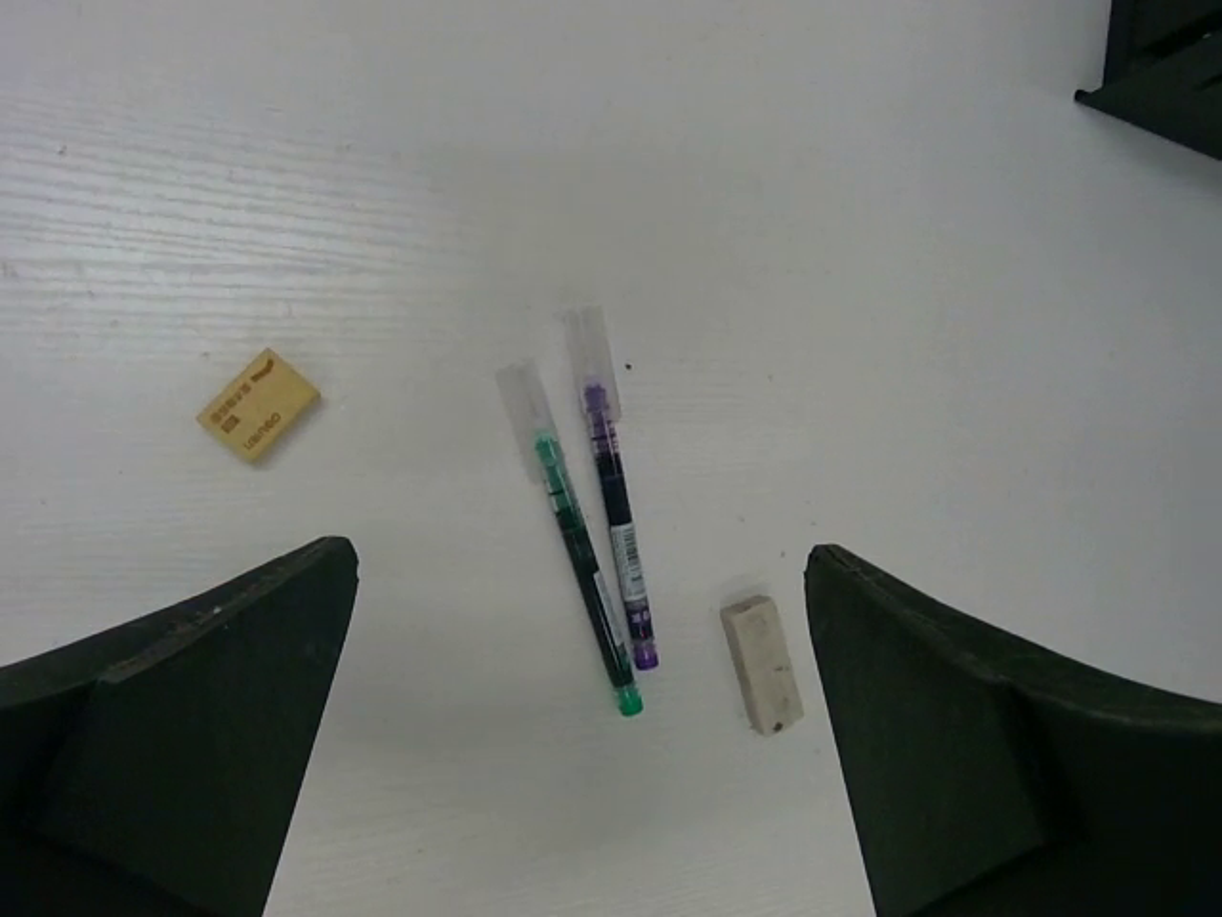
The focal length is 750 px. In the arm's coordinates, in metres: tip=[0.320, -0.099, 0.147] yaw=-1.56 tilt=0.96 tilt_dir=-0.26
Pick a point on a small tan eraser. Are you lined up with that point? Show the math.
Small tan eraser: pixel (258, 402)
Where the gripper would land if it went straight down: (462, 527)
Error right in the picture: about -0.068 m
Error up in the picture: about 0.041 m
Picture right, in the arm's axes = (cos(yaw), sin(yaw)) = (cos(-1.56), sin(-1.56)) = (0.011, -1.000)
Picture up, in the arm's axes = (-sin(yaw), cos(yaw)) = (1.000, 0.011)
Move = error right * picture right + error up * picture up = -0.068 * (0.011, -1.000) + 0.041 * (1.000, 0.011) = (0.040, 0.068) m
Goal = tip + move = (0.320, -0.099) + (0.040, 0.068) = (0.360, -0.031) m
Distance to move = sqrt(0.040^2 + 0.068^2) = 0.079 m
Lined up (within 0.02 m)? 0.079 >= 0.02, so no
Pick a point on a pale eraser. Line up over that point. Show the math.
Pale eraser: pixel (762, 661)
Where the gripper would land if it went straight down: (462, 527)
Error right in the picture: about 0.118 m
Error up in the picture: about -0.055 m
Picture right, in the arm's axes = (cos(yaw), sin(yaw)) = (cos(-1.56), sin(-1.56)) = (0.011, -1.000)
Picture up, in the arm's axes = (-sin(yaw), cos(yaw)) = (1.000, 0.011)
Move = error right * picture right + error up * picture up = 0.118 * (0.011, -1.000) + (-0.055) * (1.000, 0.011) = (-0.054, -0.119) m
Goal = tip + move = (0.320, -0.099) + (-0.054, -0.119) = (0.266, -0.218) m
Distance to move = sqrt((-0.054)^2 + (-0.119)^2) = 0.131 m
Lined up to begin with (within 0.02 m)? 0.131 >= 0.02, so no
